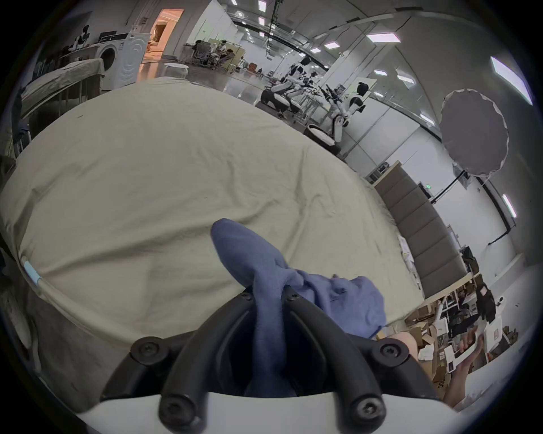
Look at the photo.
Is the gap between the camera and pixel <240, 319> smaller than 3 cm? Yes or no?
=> no
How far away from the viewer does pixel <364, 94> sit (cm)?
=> 185.0 cm
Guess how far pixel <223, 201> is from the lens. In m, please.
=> 0.289 m
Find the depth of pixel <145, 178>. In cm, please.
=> 22.1 cm
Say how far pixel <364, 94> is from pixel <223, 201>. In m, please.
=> 3.038 m
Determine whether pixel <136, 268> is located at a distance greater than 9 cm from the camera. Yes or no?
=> yes
